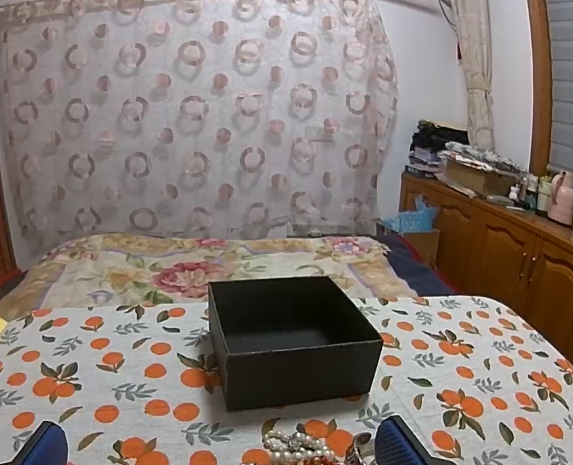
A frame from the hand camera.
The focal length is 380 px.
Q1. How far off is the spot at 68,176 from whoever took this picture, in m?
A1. 1.926 m

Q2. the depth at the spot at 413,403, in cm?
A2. 30.2 cm

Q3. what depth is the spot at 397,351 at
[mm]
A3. 382 mm

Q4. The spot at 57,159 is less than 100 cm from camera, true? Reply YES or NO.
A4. NO

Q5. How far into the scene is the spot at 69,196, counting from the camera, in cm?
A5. 195.7 cm

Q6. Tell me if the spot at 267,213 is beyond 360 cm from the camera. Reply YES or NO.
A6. NO

